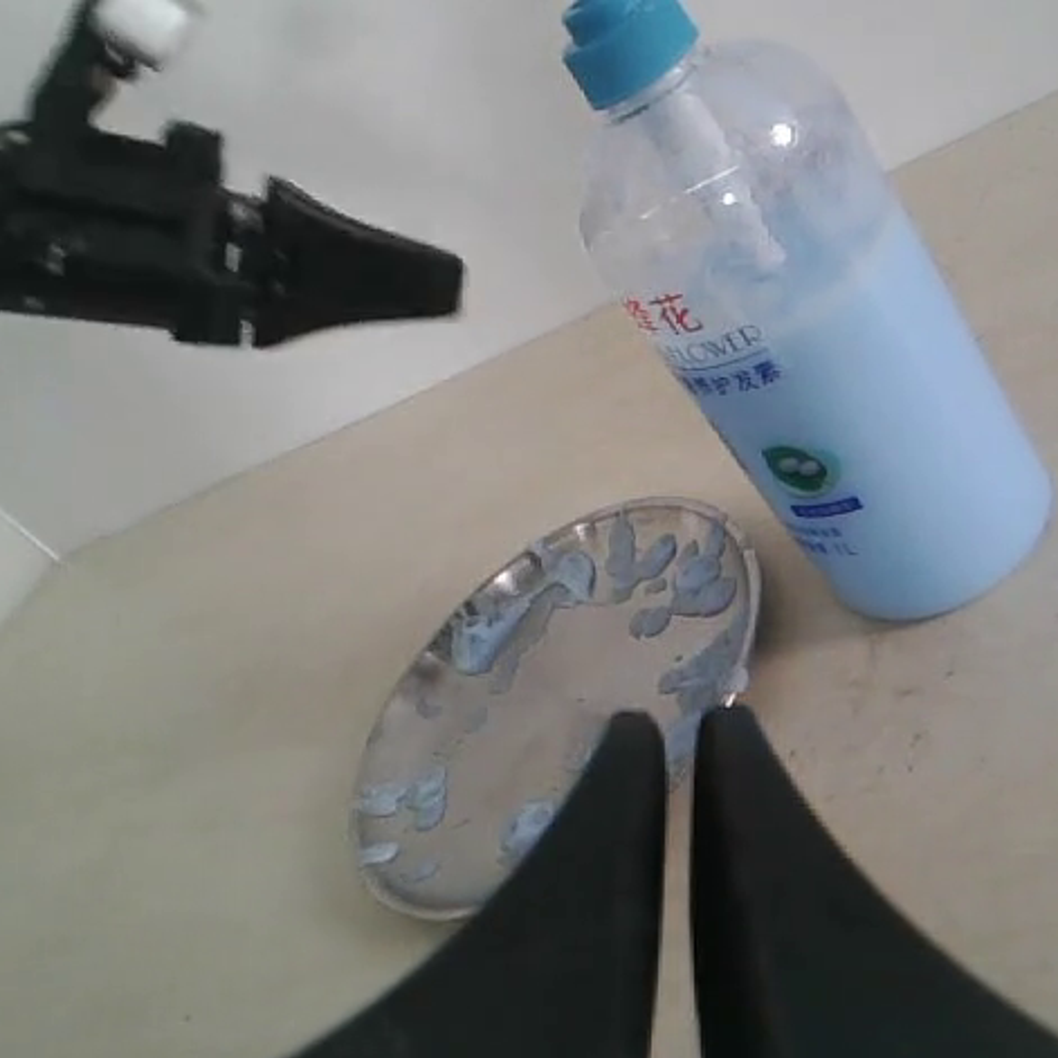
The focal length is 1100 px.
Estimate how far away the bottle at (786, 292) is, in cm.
32.8
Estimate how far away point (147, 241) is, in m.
0.350
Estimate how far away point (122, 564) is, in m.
0.966
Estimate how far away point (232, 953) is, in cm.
46.4
